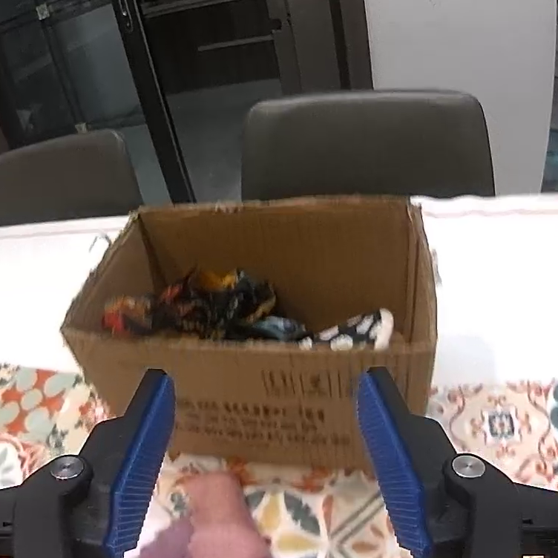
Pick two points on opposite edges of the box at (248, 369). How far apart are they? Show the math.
Physical size ≈ 19.9 cm
Edge pixels: (248, 202), (248, 460)
Size in the image = 460 - 202 = 258 px
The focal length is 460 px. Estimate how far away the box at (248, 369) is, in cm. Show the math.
Depth = focal length · physical size / size in the image = 460 · 19.9 / 258 = 35.5 cm
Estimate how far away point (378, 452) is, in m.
0.097
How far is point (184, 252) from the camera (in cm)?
39.6
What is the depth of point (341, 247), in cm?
36.1
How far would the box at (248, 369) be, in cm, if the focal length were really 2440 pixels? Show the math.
Depth = focal length · physical size / size in the image = 2440 · 19.9 / 258 = 188.2 cm
